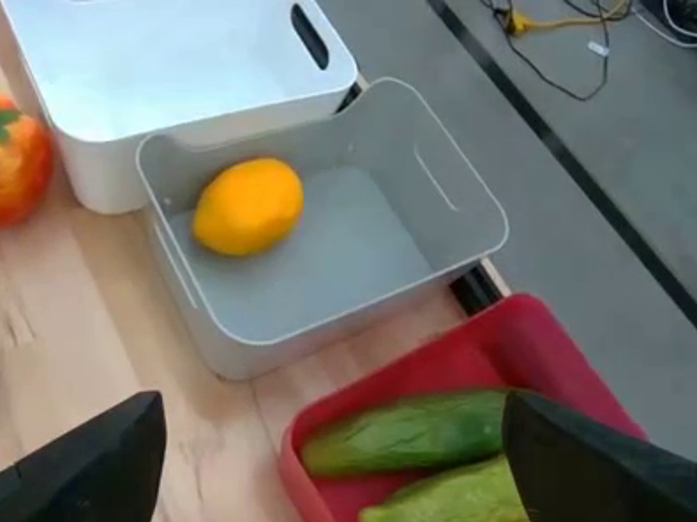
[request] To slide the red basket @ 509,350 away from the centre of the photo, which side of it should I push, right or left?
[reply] left
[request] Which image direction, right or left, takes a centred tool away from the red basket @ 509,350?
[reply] left
